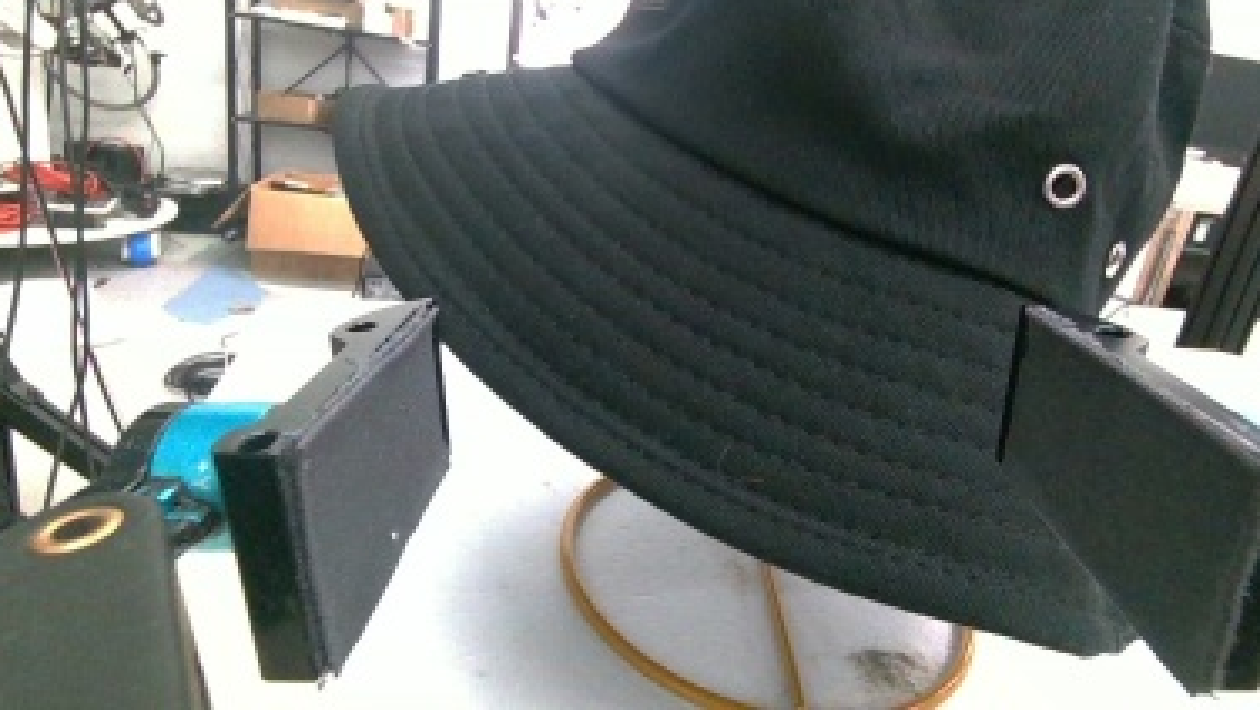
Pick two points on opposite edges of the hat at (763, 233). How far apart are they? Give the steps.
Real size ≈ 19.0 cm
Opposite edges: (346, 182), (1118, 278)
Apparent size = √((1118 − 346)² + (278 − 182)²) = 778 px
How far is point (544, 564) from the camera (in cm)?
27.3
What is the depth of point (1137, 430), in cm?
7.5
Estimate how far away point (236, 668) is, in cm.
20.7
